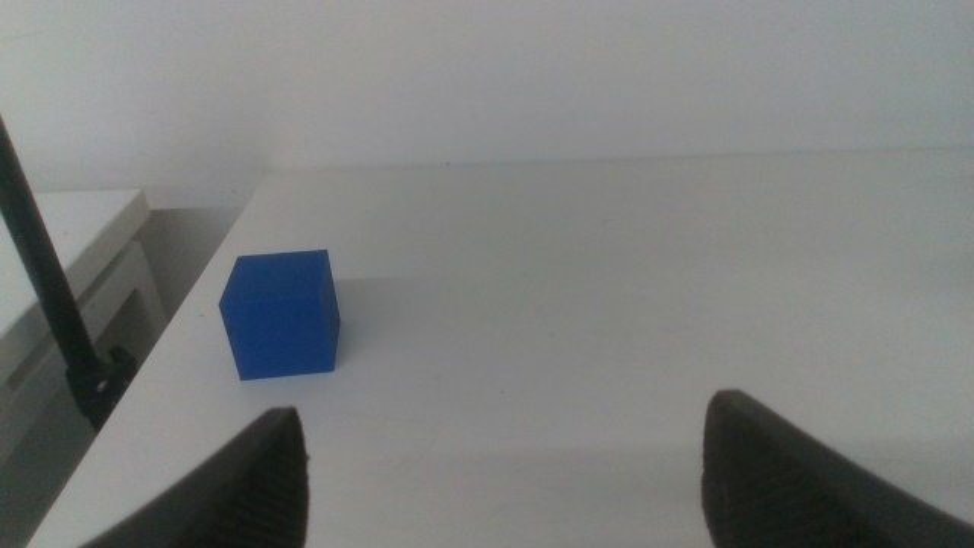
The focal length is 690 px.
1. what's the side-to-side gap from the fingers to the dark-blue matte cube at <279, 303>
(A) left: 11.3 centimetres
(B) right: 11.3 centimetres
(A) left: 11.3 centimetres
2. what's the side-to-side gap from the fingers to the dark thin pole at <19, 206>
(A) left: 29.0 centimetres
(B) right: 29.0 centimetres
(A) left: 29.0 centimetres
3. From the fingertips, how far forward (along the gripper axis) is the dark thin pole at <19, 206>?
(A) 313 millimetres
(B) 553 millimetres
(A) 313 millimetres
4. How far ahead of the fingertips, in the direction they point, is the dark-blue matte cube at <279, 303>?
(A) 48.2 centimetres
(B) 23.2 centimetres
(B) 23.2 centimetres
